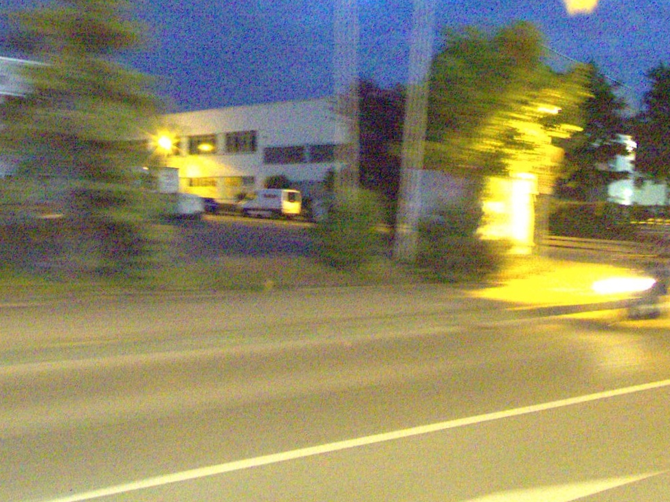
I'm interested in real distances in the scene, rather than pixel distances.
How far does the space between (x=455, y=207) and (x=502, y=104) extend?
9.68 ft

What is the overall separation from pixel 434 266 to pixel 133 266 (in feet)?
21.0

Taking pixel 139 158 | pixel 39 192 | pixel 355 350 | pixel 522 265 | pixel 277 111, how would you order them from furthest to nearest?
pixel 277 111
pixel 522 265
pixel 139 158
pixel 39 192
pixel 355 350

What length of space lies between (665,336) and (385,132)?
1799 cm

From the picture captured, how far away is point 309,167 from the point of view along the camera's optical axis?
5916 cm

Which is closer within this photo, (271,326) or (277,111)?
(271,326)

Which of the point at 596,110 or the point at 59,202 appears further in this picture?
the point at 596,110

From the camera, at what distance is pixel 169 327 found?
27.2 feet

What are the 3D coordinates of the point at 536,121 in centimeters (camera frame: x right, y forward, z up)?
(438, 1557, 275)

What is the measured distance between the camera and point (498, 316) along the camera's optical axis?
11443 millimetres

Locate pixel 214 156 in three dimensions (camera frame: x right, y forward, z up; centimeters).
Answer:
(-1206, 6584, 897)

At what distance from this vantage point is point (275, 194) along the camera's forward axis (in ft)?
175

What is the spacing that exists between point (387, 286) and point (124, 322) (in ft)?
19.9

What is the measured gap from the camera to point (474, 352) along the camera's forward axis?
8396mm

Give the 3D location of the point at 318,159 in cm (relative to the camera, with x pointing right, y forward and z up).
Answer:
(-156, 5832, 757)

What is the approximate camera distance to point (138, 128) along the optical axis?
930 cm

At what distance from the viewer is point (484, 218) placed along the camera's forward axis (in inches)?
591

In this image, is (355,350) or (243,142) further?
(243,142)

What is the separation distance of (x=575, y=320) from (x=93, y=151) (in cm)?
816

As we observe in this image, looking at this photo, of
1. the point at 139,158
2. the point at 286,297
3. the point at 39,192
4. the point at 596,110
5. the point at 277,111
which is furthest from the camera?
the point at 277,111

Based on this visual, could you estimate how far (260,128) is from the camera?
204 feet

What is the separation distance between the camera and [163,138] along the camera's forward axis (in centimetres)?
1050

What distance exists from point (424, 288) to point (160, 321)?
633 centimetres
